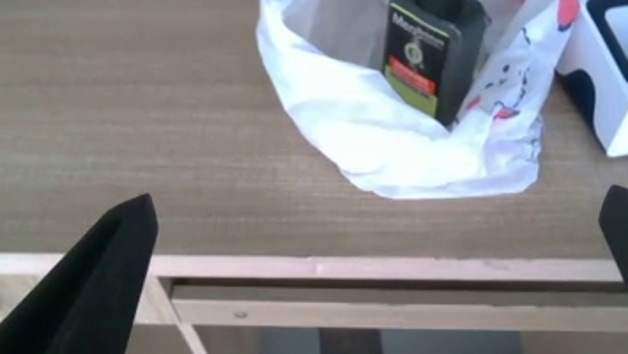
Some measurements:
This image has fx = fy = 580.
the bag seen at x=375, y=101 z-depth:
36.7cm
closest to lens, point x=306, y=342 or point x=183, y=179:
Point x=183, y=179
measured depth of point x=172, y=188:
41.3cm
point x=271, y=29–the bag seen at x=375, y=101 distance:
8.4cm
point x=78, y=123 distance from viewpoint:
45.4cm
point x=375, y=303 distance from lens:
46.8cm
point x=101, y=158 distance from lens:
43.1cm
